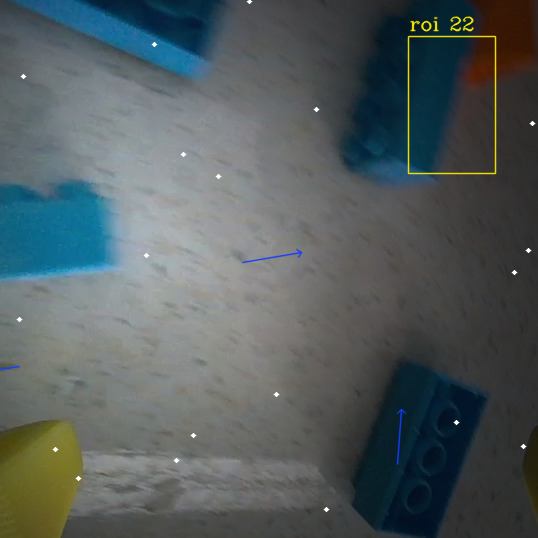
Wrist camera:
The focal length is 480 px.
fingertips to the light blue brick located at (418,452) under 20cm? Yes.
